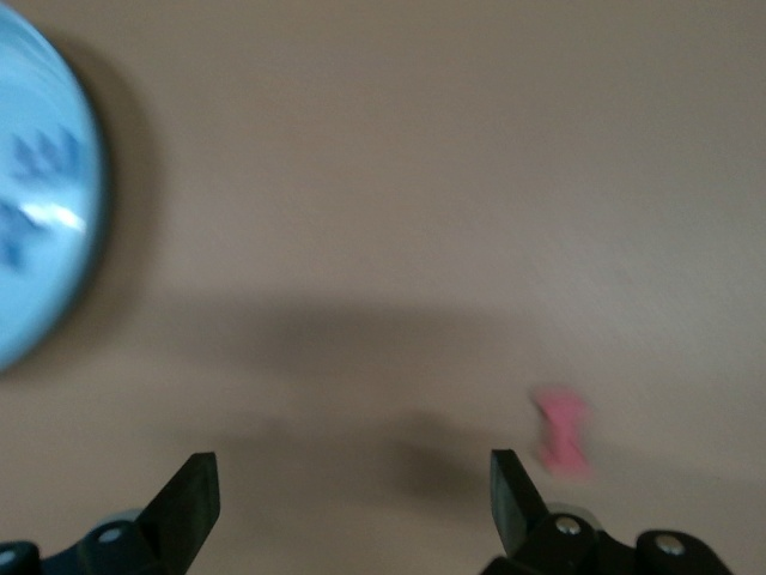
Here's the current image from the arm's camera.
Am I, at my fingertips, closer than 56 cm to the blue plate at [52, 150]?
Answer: yes
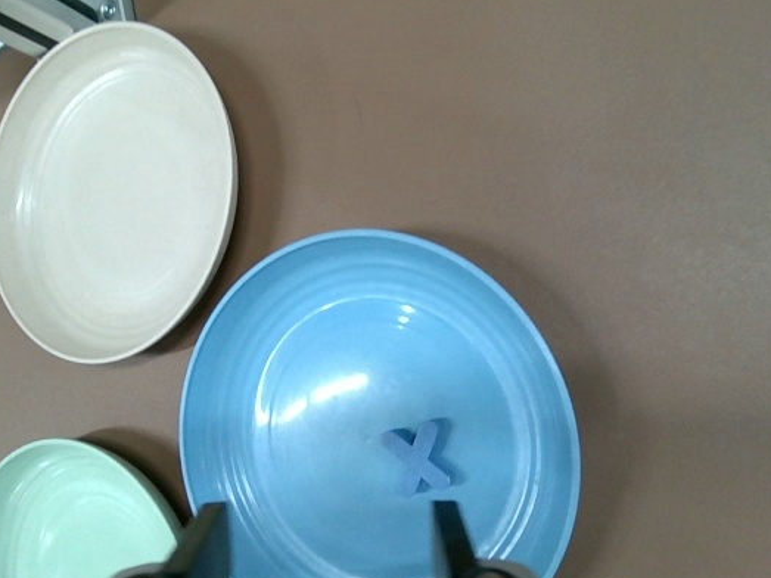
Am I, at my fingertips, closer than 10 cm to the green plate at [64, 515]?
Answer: no
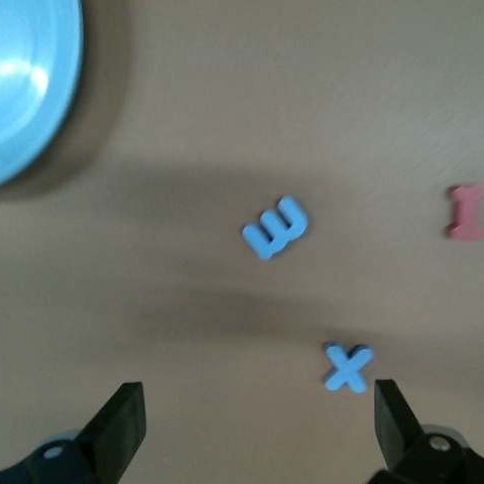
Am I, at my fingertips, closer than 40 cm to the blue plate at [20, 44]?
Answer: yes
